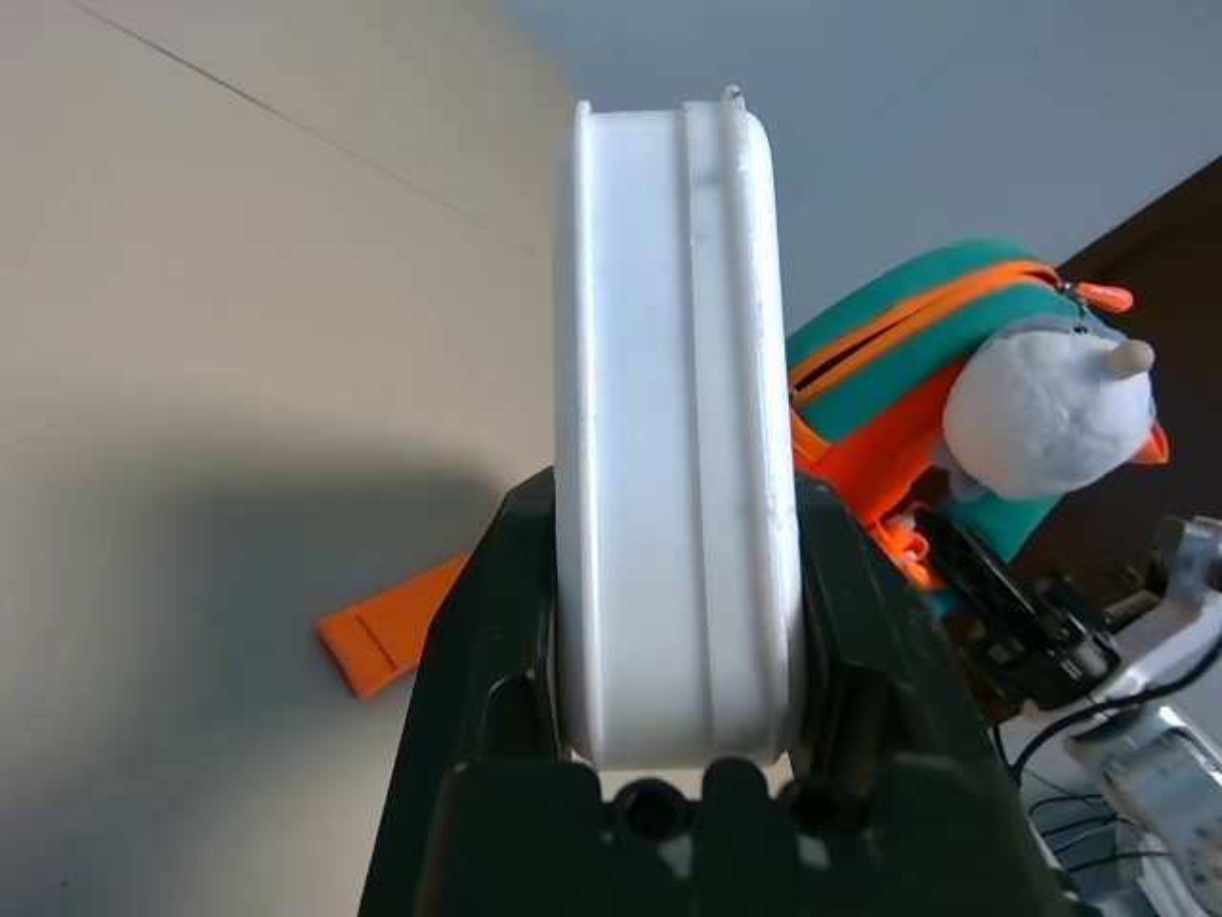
<question>Please work out how wide the case is.</question>
<answer>0.028 meters.</answer>
<question>I'm curious how long the case is.</question>
<answer>0.081 meters.</answer>
